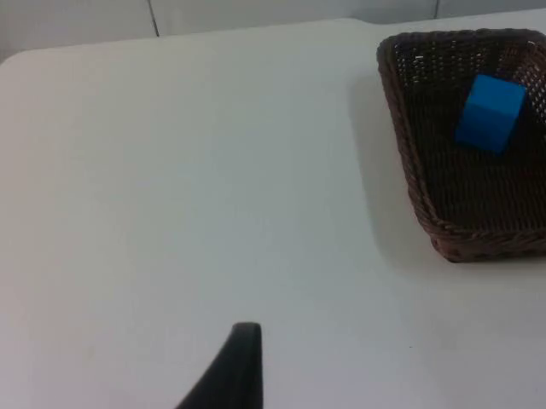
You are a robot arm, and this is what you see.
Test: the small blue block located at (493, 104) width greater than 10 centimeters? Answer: no
